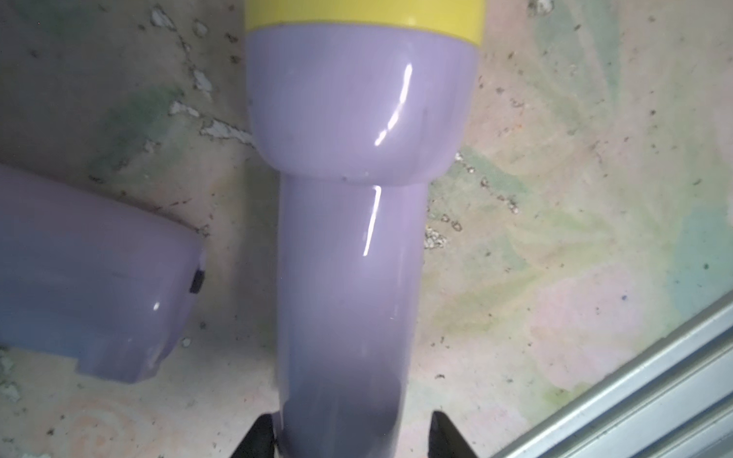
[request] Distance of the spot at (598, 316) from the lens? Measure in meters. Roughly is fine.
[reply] 0.12 m
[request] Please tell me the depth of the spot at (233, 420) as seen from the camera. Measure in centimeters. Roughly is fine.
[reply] 12 cm
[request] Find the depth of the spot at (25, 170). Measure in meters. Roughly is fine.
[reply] 0.09 m
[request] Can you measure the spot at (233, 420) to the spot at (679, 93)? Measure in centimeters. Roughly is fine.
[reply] 17 cm
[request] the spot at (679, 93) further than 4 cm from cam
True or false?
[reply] true
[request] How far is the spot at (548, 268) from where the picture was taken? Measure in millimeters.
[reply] 113 mm
